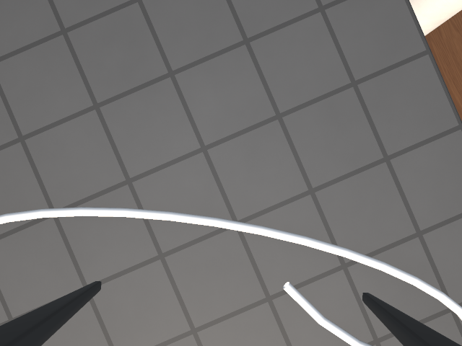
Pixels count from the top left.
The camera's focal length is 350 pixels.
How far away is the surface at [141, 223] from the hand's fingertips?
From the fingertips, the distance to the surface at [141, 223] comes to 4.6 inches.
Work out where to send the fingers, relative to themselves, to reach the surface at [297, 214].
To bring the fingertips to the surface at [297, 214], the gripper must move 1.8 inches to the right, 0.8 inches up and 3.9 inches forward.
As viewed from the wrist camera, by how much is the surface at [137, 60] above or below the gripper's line?
In the eye-in-hand camera, the up/down gap between the gripper's aim and the surface at [137, 60] is 5.0 inches up.
lateral delta fingertips to the surface at [137, 60]
The sideways correction needed to align the end effector with the surface at [137, 60] is 2.6 inches to the left.
